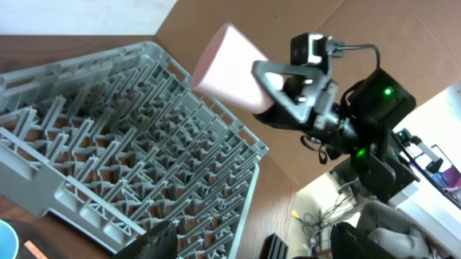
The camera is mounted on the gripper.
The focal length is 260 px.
<question>How far left or right of the fingertips is the small light-blue cup? Round it.</question>
<answer>left: 26 centimeters</answer>
<question>Going by the picture from the wrist, should the gripper shift up or shift down to point at the small light-blue cup?</question>
<answer>down</answer>
<question>how far do the fingers have to go forward to get to the small light-blue cup
Round it.</question>
<answer>13 centimeters</answer>
